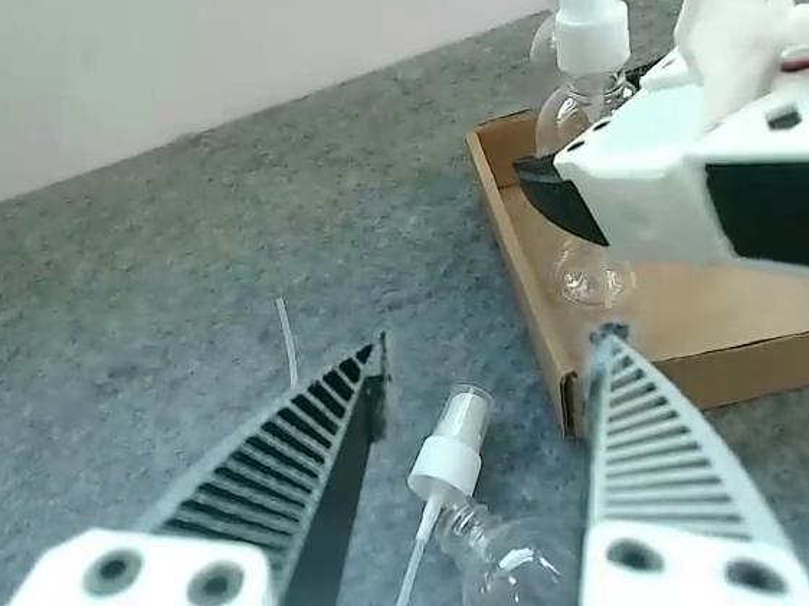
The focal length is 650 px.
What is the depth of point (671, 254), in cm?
16.4
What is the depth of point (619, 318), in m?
0.27
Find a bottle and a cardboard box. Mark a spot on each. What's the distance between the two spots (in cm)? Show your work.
Bottle: at (514, 563), depth ≈ 21.5 cm
Cardboard box: at (765, 353), depth ≈ 21.3 cm
Offset across the image ≈ 10.7 cm
Depth offset = 21.5 - 21.3 = 0.2 cm
Distance = sqrt(offset across the image^2 + depth offset^2) = sqrt(10.7^2 + 0.2^2) = 10.7 cm
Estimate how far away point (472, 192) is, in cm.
34.9
